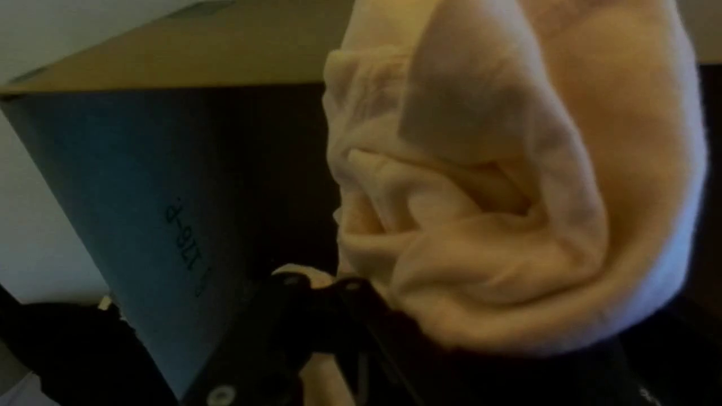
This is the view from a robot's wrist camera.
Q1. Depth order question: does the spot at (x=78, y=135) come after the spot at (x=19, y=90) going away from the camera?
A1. yes

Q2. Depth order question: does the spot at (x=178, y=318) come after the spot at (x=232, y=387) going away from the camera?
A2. yes

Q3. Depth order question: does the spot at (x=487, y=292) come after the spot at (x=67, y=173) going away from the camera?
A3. no

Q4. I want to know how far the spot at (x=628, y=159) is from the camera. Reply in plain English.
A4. Somewhere near 8.0 cm.

